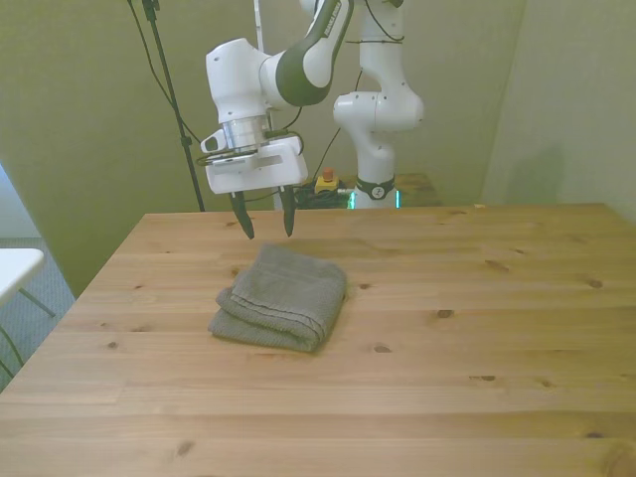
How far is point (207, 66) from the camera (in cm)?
65.6
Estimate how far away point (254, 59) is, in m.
0.680
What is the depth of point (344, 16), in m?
0.704
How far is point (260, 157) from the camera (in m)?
0.702
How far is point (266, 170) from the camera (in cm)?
70.4
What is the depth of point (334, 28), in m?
0.682
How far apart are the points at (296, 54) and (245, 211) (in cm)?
30.0
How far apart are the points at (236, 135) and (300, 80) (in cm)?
14.2
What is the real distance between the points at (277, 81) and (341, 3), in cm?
19.3
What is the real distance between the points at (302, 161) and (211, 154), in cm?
17.4
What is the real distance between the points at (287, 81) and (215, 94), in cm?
12.7
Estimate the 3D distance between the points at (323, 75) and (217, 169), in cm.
26.2
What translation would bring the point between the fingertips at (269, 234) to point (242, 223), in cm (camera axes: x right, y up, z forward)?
-5.3, 2.2, 0.1
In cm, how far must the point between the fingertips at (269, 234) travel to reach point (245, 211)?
6.5
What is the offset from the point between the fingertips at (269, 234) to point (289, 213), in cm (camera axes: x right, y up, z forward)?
4.2, 3.9, -3.5
